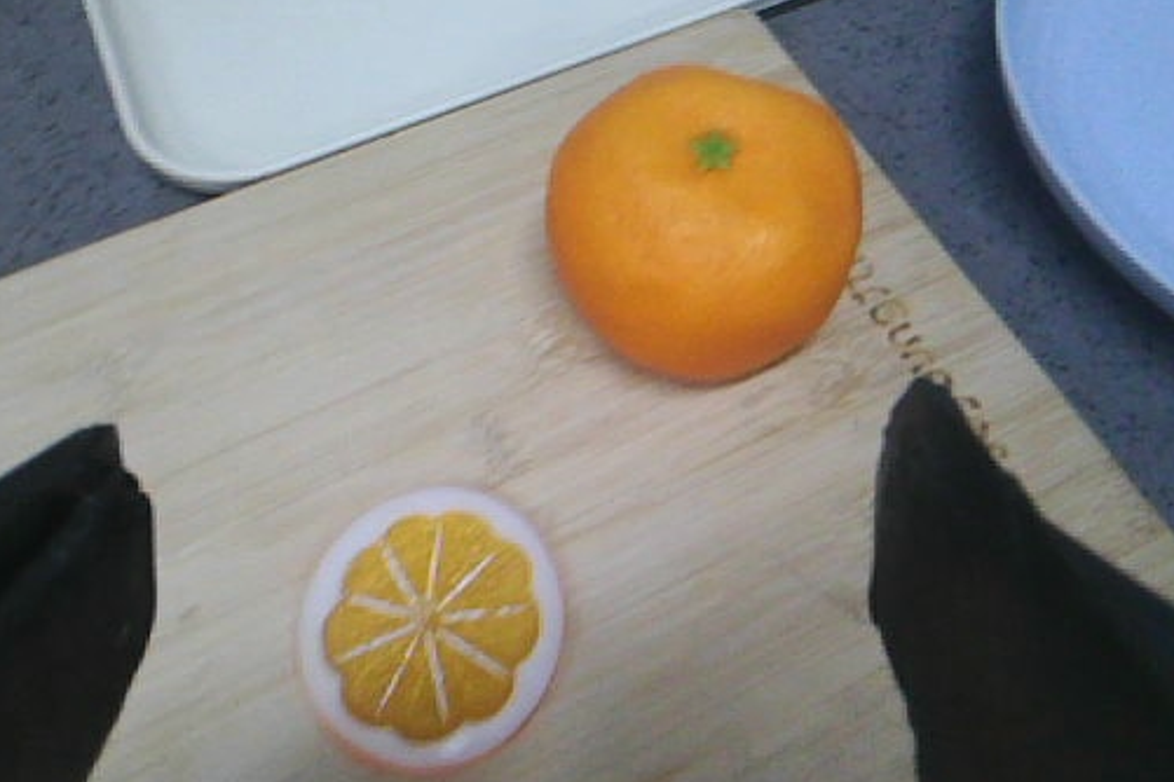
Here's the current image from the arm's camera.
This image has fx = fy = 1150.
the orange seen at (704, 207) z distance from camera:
25cm
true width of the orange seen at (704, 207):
7cm
